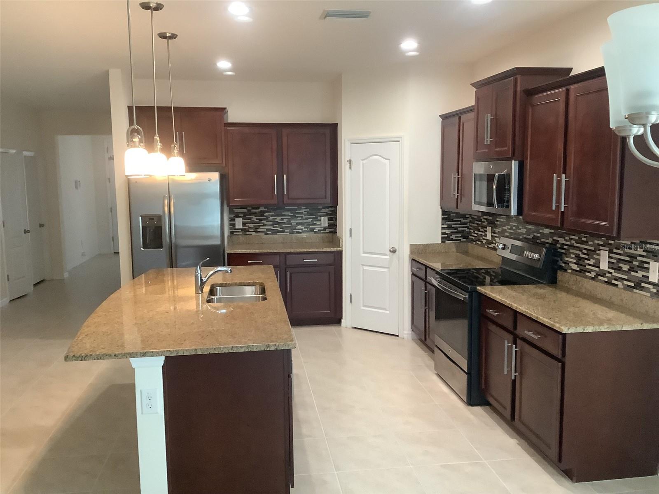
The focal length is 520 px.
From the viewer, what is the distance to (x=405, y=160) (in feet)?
16.4

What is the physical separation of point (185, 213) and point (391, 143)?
2.12m

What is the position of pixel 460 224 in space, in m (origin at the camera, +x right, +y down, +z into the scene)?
(1.30, -0.23, 5.16)

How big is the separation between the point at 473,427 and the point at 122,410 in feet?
7.87

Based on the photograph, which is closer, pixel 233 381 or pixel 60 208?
pixel 233 381

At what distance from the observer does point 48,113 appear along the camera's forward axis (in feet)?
25.6

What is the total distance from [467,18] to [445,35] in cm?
44

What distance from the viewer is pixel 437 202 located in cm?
511

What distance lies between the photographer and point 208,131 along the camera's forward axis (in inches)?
211

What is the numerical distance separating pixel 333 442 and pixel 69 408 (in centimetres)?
194

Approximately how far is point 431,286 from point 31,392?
10.8ft

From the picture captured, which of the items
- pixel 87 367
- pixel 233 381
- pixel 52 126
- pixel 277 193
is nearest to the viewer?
pixel 233 381

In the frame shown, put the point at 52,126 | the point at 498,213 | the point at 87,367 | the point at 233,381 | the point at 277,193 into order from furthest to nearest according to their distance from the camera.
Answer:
the point at 52,126, the point at 277,193, the point at 87,367, the point at 498,213, the point at 233,381

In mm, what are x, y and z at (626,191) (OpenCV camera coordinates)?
(1482, -276, 2598)

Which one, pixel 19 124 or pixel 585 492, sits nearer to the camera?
pixel 585 492

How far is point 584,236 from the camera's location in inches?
132

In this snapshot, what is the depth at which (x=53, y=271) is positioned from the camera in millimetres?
8328

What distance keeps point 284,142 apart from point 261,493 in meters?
3.85

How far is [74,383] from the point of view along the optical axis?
13.6 feet

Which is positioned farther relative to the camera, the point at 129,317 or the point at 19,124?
the point at 19,124

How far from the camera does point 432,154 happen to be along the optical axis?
5055 mm

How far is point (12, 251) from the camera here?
23.0 ft

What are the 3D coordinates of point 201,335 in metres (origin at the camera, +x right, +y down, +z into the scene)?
(-0.59, 0.41, 2.38)
